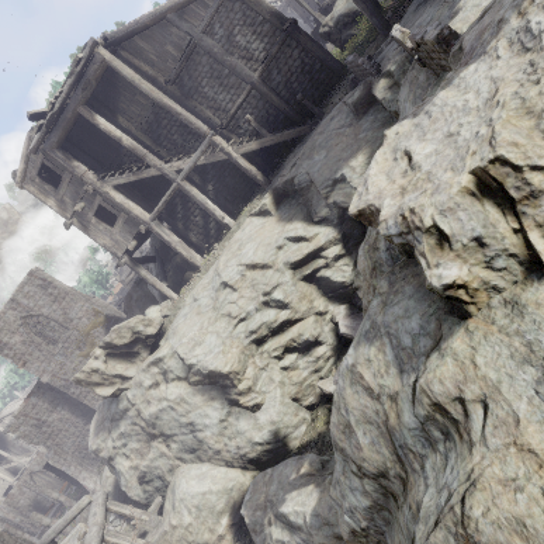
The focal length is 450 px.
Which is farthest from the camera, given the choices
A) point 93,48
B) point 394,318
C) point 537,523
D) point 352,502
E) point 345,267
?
point 93,48

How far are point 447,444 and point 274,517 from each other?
8.20 meters

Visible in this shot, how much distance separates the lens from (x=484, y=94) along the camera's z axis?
365 cm

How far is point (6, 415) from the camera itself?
52276 millimetres

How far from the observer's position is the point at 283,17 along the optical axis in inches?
744

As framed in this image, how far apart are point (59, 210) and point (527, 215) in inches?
815

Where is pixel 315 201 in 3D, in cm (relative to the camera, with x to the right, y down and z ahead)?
(151, -244, 1614)

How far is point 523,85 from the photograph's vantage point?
3.20 m

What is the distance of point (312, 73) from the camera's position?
19783mm

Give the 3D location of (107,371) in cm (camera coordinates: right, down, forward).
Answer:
(-662, 404, 1768)

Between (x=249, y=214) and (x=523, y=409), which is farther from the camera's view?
(x=249, y=214)

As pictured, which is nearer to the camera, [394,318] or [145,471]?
[394,318]

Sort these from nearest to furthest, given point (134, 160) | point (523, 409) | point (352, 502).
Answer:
point (523, 409)
point (352, 502)
point (134, 160)

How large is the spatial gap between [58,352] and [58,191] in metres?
14.7

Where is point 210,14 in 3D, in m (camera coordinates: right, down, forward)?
(-2.56, -10.44, 19.06)

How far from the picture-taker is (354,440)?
391 cm

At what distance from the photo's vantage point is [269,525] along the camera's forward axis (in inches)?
387

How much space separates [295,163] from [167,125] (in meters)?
7.02

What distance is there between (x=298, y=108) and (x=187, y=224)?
7430 mm

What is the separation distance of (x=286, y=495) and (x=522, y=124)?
878cm

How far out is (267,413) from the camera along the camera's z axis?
15007 mm

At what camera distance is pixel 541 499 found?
1.89m

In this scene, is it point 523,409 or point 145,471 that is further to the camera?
point 145,471
